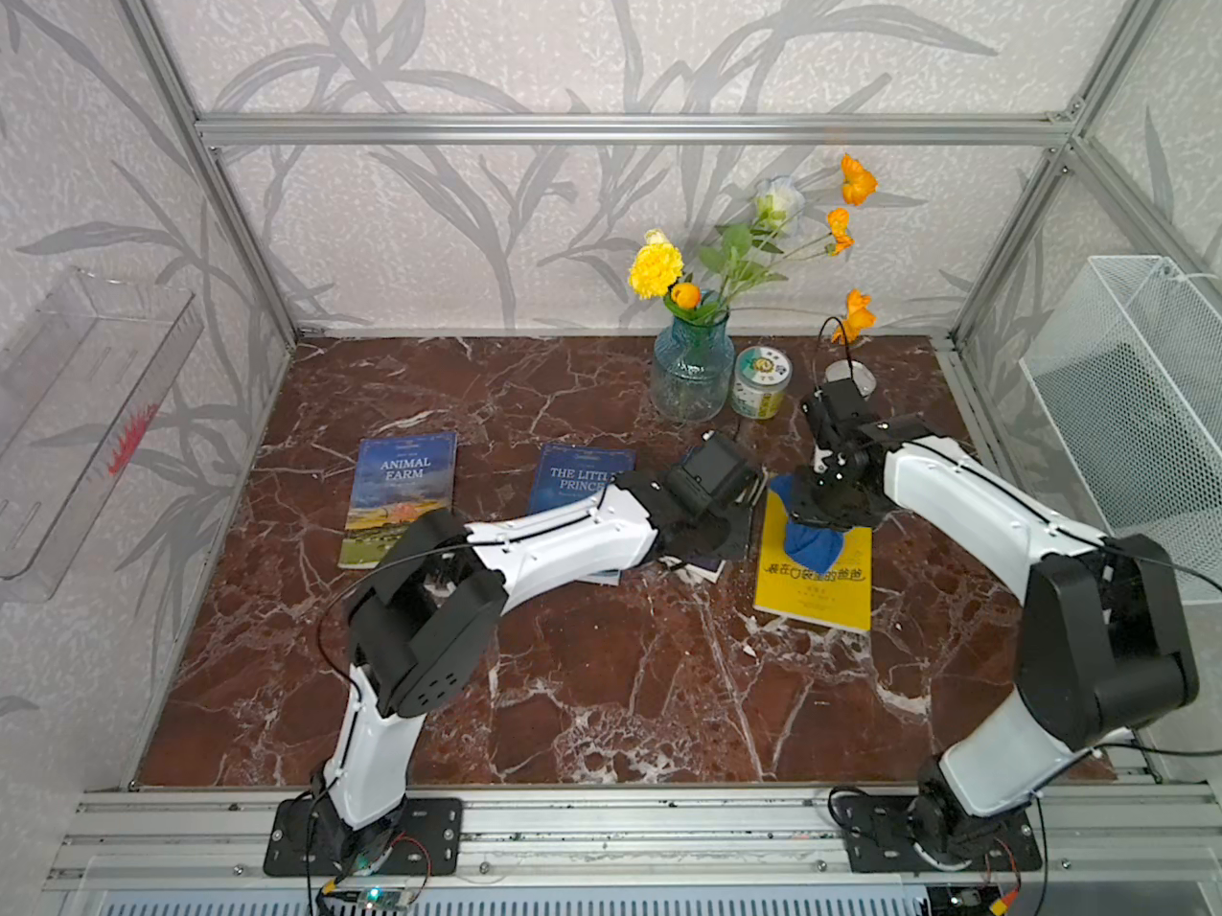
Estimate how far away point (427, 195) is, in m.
1.065
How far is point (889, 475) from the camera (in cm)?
64.2
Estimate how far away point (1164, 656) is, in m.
0.476
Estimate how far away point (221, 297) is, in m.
1.068
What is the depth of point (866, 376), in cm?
109.7
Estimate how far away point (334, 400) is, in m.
1.147
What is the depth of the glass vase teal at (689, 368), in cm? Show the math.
Actual size ≈ 12.1 cm
Endpoints: (648, 368), (730, 368)
Size in the image = 730 - 648 = 82 px
Focal length ≈ 710 px
Distance = focal length · actual size / size in the image = 710 · 12.1 / 82 = 104.8 cm
